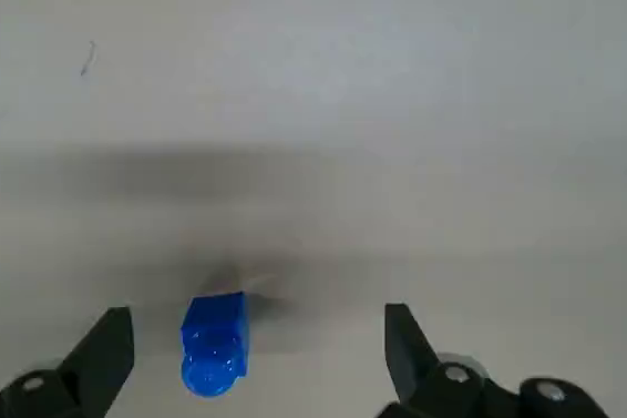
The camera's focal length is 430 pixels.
teleop check: sideways distance from claw to the blue block?
left 2.7 cm
From the camera, how far is the blue block?
21.1 cm
